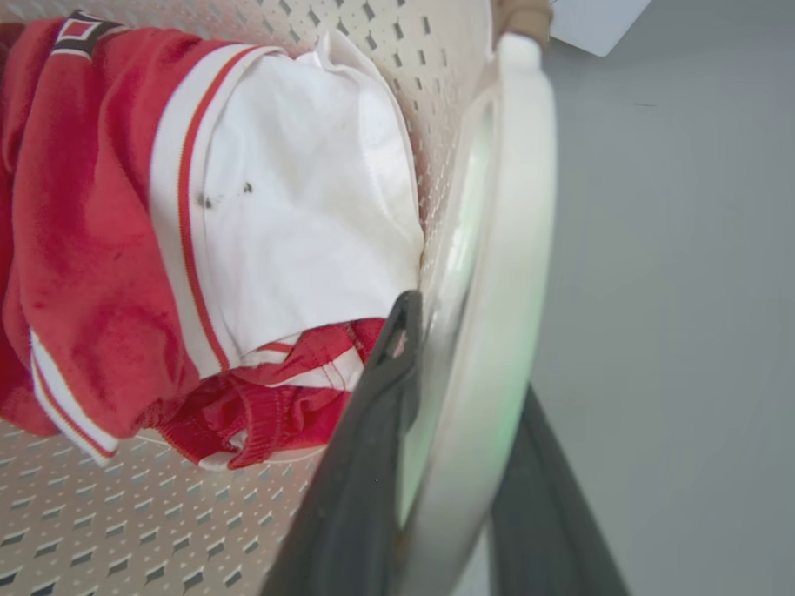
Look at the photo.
Query: I'm wondering whether the white garment at 308,198 is less wide than 5.3 centimetres.
Result: No
Query: What's the 3D distance the red garment at 25,162 to the white garment at 308,198, in centimeters? A rough figure will do.
Result: 9 centimetres
